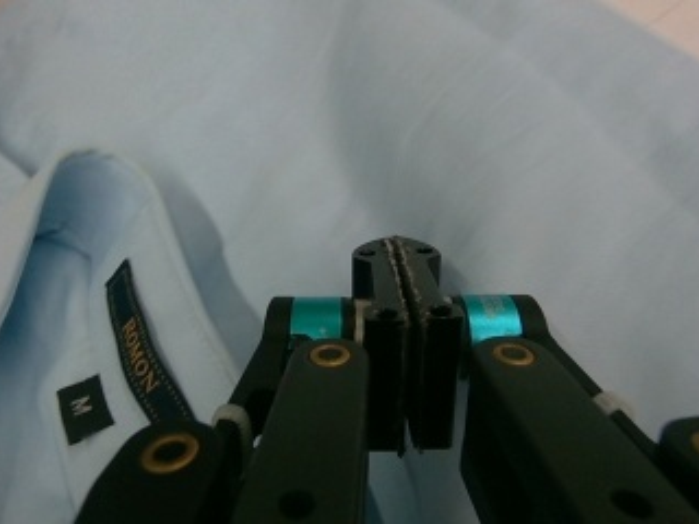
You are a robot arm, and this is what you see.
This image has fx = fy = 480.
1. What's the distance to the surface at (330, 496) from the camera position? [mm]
Depth: 47 mm.
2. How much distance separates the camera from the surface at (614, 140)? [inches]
It's roughly 5.4 in from the lens.
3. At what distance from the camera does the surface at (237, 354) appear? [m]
0.122 m.
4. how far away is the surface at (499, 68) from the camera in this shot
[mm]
It's about 159 mm away.
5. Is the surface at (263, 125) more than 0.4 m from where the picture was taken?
No.
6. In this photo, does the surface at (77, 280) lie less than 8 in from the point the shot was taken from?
Yes.
